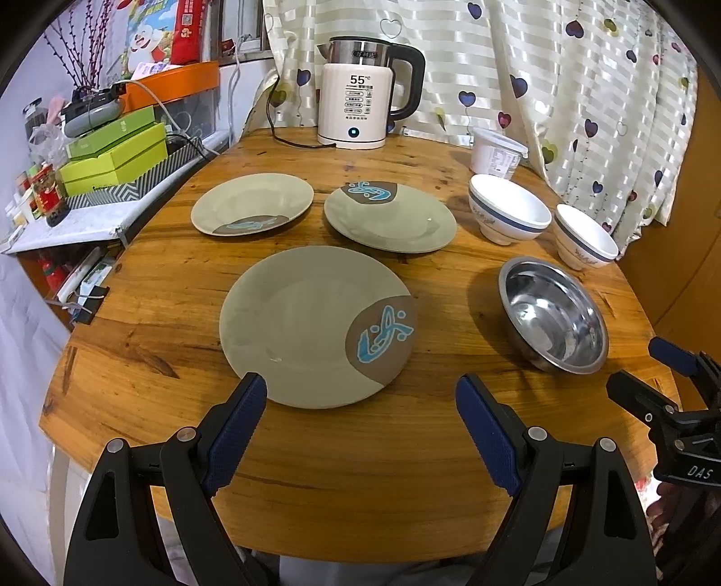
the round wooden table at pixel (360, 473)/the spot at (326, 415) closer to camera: the round wooden table at pixel (360, 473)
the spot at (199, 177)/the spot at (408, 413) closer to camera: the spot at (408, 413)
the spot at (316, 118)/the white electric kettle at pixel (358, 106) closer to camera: the white electric kettle at pixel (358, 106)
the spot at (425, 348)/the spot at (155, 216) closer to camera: the spot at (425, 348)
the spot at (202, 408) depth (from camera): 16.0 cm
